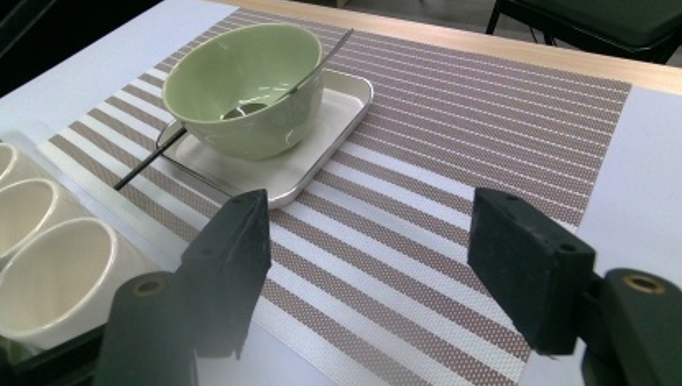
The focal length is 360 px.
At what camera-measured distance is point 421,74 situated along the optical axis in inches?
12.95

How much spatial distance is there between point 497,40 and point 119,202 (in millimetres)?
383

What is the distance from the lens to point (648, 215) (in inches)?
8.39

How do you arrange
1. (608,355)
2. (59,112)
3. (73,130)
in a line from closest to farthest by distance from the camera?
(608,355)
(73,130)
(59,112)

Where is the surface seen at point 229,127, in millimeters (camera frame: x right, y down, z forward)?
(-71, -42, 226)

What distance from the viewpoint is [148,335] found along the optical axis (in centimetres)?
5.4

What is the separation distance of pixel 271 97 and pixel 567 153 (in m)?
0.239

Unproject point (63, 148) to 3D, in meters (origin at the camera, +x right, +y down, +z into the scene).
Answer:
(-0.272, -0.044, 0.346)

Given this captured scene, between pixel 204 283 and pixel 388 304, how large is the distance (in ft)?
0.510

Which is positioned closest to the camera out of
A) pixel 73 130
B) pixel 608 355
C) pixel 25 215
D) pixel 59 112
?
pixel 608 355

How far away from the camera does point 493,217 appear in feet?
0.295

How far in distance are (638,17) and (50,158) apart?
1.030m

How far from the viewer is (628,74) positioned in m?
0.314

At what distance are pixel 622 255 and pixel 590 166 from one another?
66mm

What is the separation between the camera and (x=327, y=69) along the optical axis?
32.8 cm

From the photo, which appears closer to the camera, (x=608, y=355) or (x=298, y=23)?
(x=608, y=355)

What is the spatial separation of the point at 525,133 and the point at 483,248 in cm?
20.8

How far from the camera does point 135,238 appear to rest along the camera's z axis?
26.3 centimetres

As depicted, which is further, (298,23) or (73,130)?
(298,23)

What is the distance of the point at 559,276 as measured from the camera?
69 millimetres

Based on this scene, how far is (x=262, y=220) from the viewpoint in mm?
95

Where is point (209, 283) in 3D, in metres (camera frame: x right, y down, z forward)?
(-0.025, 0.017, 0.068)
